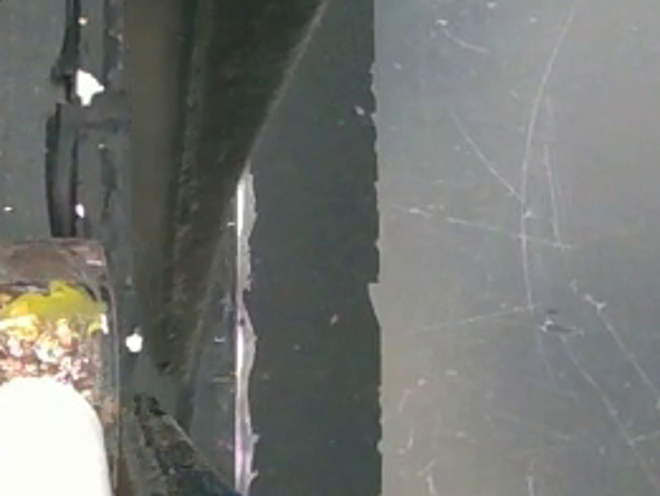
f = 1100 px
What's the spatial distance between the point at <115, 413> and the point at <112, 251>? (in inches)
My estimate is 10.8 inches.
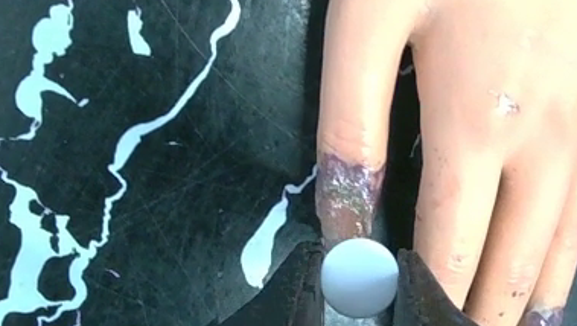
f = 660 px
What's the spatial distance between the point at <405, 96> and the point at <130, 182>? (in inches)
My estimate is 3.0 inches.
